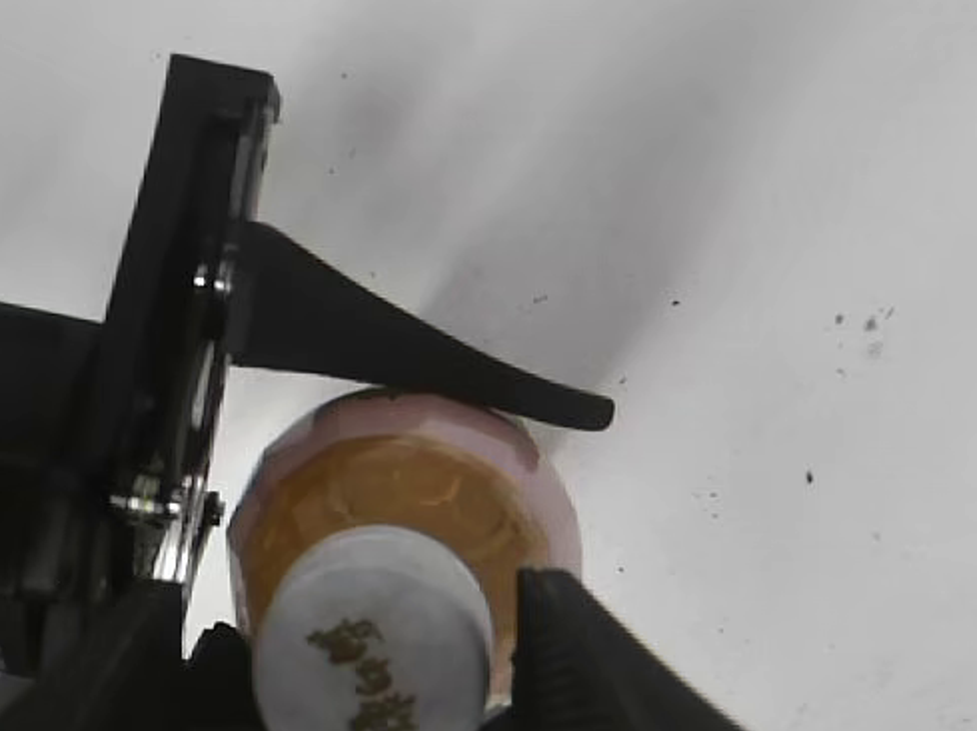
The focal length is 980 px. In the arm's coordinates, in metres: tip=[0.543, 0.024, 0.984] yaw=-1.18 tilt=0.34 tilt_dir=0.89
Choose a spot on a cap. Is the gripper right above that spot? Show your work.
Cap: at (374, 666)
Going straight down, the gripper lands at: (351, 647)
Gap right in the picture ≈ 0.005 m
Gap up in the picture ≈ 0.003 m
Picture right, in the arm's axes = (cos(yaw), sin(yaw)) = (cos(-1.18), sin(-1.18)) = (0.381, -0.925)
Picture up, in the arm's axes = (-sin(yaw), cos(yaw)) = (0.925, 0.381)
Move = gap right * picture right + gap up * picture up = 0.005 * (0.381, -0.925) + 0.003 * (0.925, 0.381) = (0.005, -0.003) m
New position = tip + move = (0.543, 0.024) + (0.005, -0.003) = (0.548, 0.021) m
Length of the move = sqrt(0.005^2 + (-0.003)^2) = 0.006 m
Lined up (within 0.02 m)? 0.006 < 0.02, so yes
